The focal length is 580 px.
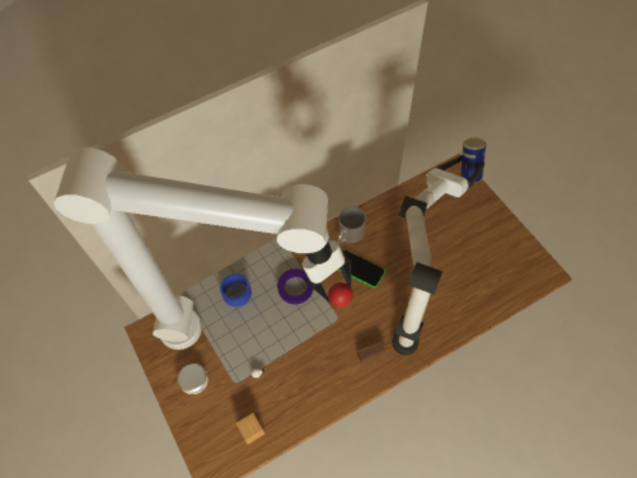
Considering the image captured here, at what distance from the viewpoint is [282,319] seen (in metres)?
1.77

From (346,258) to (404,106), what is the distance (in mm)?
1051

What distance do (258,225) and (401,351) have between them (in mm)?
725

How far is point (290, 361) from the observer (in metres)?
1.70

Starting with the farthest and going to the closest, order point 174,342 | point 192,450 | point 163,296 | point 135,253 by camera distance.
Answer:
1. point 174,342
2. point 192,450
3. point 163,296
4. point 135,253

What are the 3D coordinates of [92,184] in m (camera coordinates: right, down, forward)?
(-0.414, -0.099, 1.050)

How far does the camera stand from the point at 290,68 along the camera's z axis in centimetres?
174.4

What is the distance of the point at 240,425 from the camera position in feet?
5.12

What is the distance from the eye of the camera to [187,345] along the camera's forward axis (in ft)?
5.62

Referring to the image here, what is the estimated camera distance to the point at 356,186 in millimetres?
2505

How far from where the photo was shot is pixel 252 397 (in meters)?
1.65

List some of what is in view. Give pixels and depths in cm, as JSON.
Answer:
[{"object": "block", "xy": [249, 429], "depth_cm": 155.4}, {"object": "can", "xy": [472, 157], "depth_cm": 170.3}]

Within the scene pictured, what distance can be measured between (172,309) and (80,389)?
48.23 inches

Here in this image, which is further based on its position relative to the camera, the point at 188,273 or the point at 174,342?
the point at 188,273

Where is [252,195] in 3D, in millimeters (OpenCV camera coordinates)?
(-133, -88, 1162)

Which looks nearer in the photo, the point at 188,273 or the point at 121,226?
the point at 121,226

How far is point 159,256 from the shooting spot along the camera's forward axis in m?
2.13

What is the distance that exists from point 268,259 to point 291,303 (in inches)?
6.92
